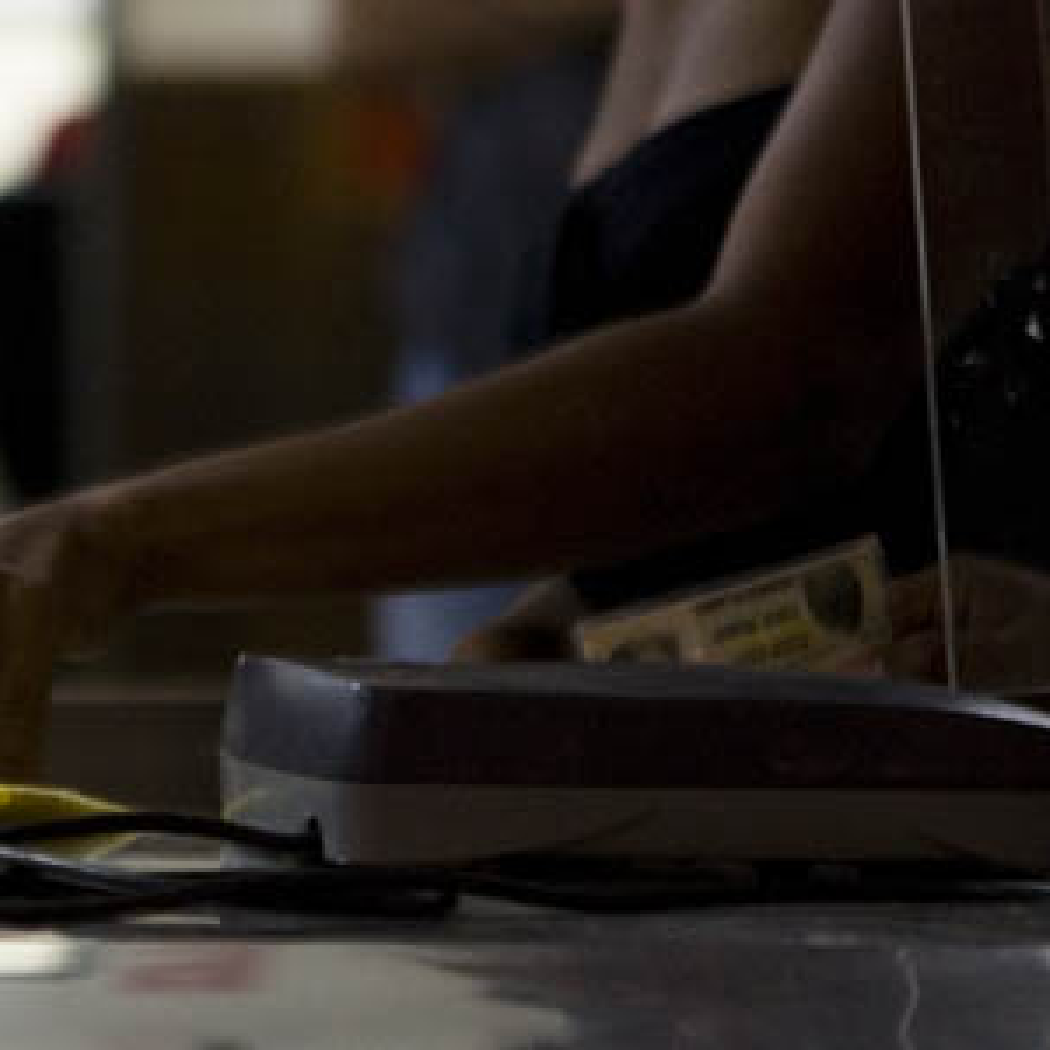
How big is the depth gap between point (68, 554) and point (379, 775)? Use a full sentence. Depth-wise, point (68, 554) exceeds point (379, 775) by 34 cm.
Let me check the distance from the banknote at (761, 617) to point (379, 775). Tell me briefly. Straight-line distance, the banknote at (761, 617) to point (379, 775): 34 cm.
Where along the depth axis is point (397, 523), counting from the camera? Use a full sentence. The depth at point (397, 523) is 205 cm.
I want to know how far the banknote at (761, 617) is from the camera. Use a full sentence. The estimated depth of the banknote at (761, 617) from the camera is 195 cm.
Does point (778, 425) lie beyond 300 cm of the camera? No
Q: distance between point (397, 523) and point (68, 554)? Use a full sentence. The 3D distance between point (397, 523) and point (68, 554) comes to 14 cm.
